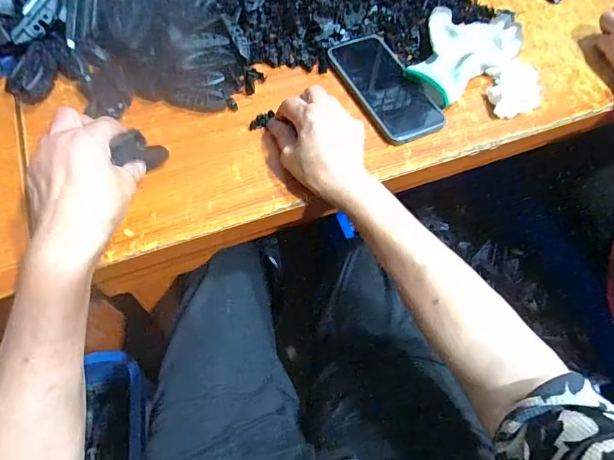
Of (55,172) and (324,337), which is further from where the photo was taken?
(324,337)

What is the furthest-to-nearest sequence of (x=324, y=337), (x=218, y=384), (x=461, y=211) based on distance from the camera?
(x=461, y=211) → (x=324, y=337) → (x=218, y=384)

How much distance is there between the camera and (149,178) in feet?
1.397

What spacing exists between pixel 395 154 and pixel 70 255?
1.084 ft

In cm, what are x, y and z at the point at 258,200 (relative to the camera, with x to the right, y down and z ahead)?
(-4.9, -3.0, 41.7)

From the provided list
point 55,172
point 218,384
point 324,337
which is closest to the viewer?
point 55,172

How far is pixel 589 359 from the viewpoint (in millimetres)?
749

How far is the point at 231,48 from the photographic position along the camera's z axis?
49.0cm

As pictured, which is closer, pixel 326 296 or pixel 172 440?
pixel 172 440

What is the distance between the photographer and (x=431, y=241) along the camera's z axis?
0.370 m

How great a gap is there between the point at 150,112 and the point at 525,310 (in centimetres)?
76.9

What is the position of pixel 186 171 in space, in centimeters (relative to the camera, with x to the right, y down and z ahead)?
(-12.8, -6.2, 43.5)

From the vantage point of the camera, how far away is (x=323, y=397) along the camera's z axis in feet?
1.627

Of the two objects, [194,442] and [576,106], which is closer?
[194,442]

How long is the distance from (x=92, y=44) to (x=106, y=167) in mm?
251

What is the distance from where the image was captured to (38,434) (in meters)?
0.264

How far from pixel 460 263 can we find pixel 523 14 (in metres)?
0.454

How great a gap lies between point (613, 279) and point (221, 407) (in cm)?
66.3

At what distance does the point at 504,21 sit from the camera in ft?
1.882

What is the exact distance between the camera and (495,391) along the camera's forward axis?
0.315 m

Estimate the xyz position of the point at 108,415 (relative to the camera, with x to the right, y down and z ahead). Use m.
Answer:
(-0.340, 0.318, 0.702)

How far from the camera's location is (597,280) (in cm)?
70.4

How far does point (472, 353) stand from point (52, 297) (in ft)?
1.040
